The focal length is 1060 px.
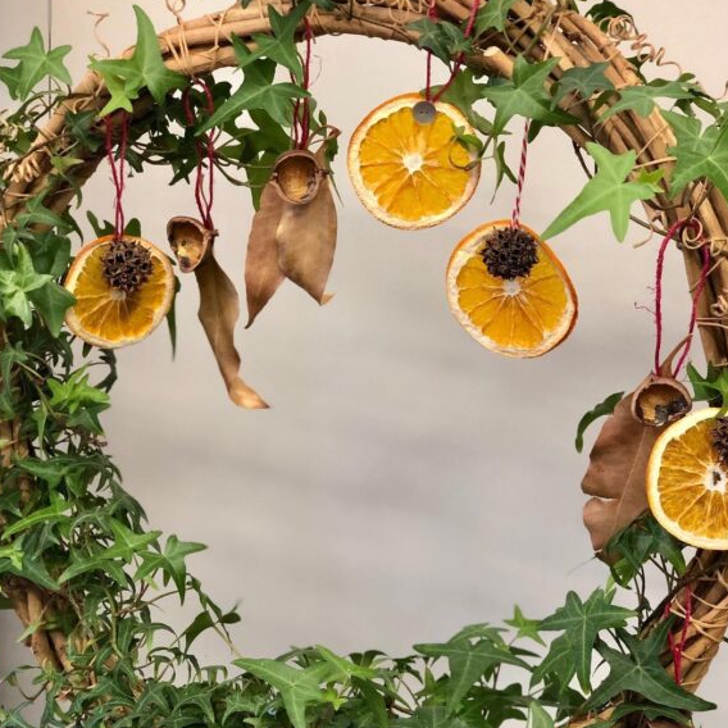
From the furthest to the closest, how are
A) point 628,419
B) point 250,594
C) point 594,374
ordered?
point 250,594 → point 594,374 → point 628,419

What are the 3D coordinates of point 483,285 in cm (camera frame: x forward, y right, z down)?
(79, 9, -6)

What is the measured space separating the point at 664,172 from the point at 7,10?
0.86 meters

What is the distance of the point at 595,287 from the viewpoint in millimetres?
1064

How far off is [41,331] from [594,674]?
642mm

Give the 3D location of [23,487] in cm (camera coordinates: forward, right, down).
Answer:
(90, -29, 11)

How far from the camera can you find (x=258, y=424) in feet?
4.05

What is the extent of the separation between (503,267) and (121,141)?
1.10 ft

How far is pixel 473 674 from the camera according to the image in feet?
2.67

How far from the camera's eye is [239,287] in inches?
49.0

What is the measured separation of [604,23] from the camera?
31.7 inches

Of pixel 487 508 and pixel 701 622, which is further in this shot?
pixel 487 508

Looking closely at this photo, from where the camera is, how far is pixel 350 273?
1165mm

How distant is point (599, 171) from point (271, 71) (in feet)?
0.86

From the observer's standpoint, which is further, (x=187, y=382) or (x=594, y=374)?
(x=187, y=382)

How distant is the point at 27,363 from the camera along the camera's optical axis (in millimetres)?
908

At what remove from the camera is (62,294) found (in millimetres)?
835

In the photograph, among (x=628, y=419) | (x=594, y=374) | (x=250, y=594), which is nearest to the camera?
(x=628, y=419)

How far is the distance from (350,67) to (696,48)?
13.8 inches

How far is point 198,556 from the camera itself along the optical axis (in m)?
1.27

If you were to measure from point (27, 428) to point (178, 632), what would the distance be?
19.9 inches

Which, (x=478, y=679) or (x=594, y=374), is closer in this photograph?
(x=478, y=679)

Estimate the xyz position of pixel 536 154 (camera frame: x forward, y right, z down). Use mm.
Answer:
(1075, 174, -211)
